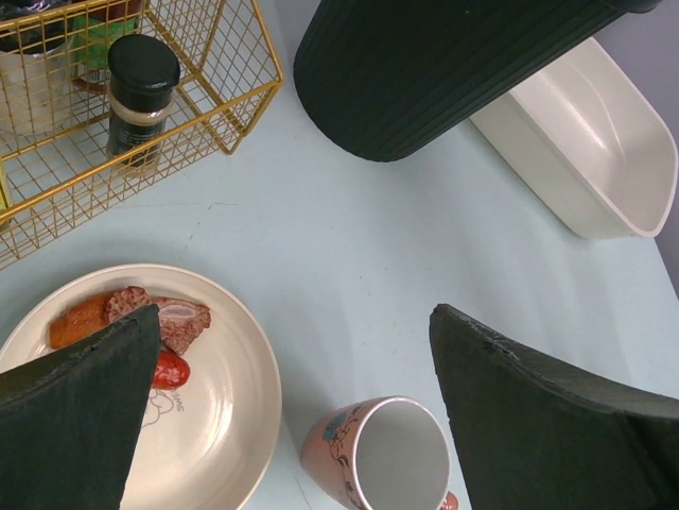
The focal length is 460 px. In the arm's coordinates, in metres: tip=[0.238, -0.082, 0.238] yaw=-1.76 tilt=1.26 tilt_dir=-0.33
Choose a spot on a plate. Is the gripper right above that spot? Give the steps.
Plate: pixel (210, 429)
Where the gripper would land: (176, 376)
Offset right in the picture ≈ 0.033 m
Offset up in the picture ≈ -0.036 m
Picture right, in the arm's axes = (cos(yaw), sin(yaw)) = (cos(-1.76), sin(-1.76)) = (-0.188, -0.982)
Picture up, in the arm's axes = (-sin(yaw), cos(yaw)) = (0.982, -0.188)
Move = offset right · picture right + offset up · picture up = 0.033 · (-0.188, -0.982) + (-0.036) · (0.982, -0.188) = (-0.042, -0.026) m
Target = tip + move = (0.238, -0.082) + (-0.042, -0.026) = (0.196, -0.108) m
Length of the move = √((-0.042)² + (-0.026)²) = 0.049 m
Lined up (within 0.02 m)? 0.049 ≥ 0.02, so no
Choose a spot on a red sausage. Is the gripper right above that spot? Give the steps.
Red sausage: pixel (172, 371)
Where the gripper would land: (176, 376)
Offset right in the picture ≈ -0.003 m
Offset up in the picture ≈ 0.004 m
Picture right, in the arm's axes = (cos(yaw), sin(yaw)) = (cos(-1.76), sin(-1.76)) = (-0.188, -0.982)
Picture up, in the arm's axes = (-sin(yaw), cos(yaw)) = (0.982, -0.188)
Move = offset right · picture right + offset up · picture up = -0.003 · (-0.188, -0.982) + 0.004 · (0.982, -0.188) = (0.004, 0.002) m
Target = tip + move = (0.238, -0.082) + (0.004, 0.002) = (0.242, -0.080) m
Length of the move = √(0.004² + 0.002²) = 0.004 m
Lined up (within 0.02 m)? 0.004 < 0.02, so yes
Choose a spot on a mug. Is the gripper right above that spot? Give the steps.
Mug: pixel (376, 451)
Where the gripper would land: (176, 376)
Offset right in the picture ≈ 0.162 m
Offset up in the picture ≈ -0.053 m
Picture right, in the arm's axes = (cos(yaw), sin(yaw)) = (cos(-1.76), sin(-1.76)) = (-0.188, -0.982)
Picture up, in the arm's axes = (-sin(yaw), cos(yaw)) = (0.982, -0.188)
Move = offset right · picture right + offset up · picture up = 0.162 · (-0.188, -0.982) + (-0.053) · (0.982, -0.188) = (-0.083, -0.149) m
Target = tip + move = (0.238, -0.082) + (-0.083, -0.149) = (0.155, -0.231) m
Length of the move = √((-0.083)² + (-0.149)²) = 0.171 m
Lined up (within 0.02 m)? 0.171 ≥ 0.02, so no
